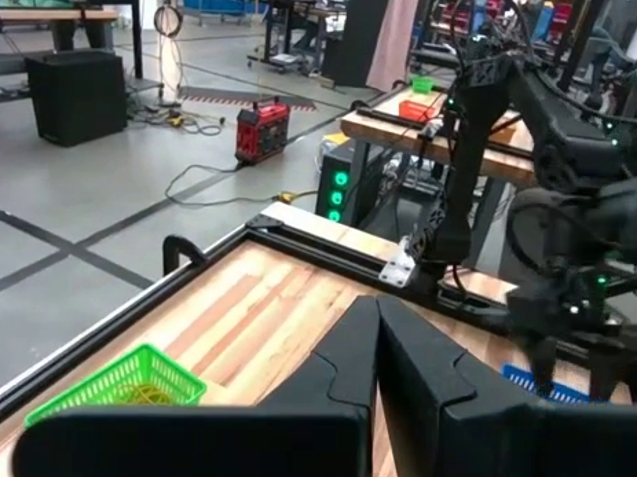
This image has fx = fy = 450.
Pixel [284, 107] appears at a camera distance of 3.65 metres.
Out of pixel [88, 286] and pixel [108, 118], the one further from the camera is pixel [108, 118].
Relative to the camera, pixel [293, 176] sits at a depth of 3.43 metres.
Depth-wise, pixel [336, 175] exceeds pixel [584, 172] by 2.12 metres.
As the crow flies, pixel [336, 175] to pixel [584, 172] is 2.14 metres.
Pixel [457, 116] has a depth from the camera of 0.72 metres.
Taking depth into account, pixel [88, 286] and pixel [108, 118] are 1.96 metres apart.
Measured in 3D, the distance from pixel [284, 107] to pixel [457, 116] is 3.09 metres.
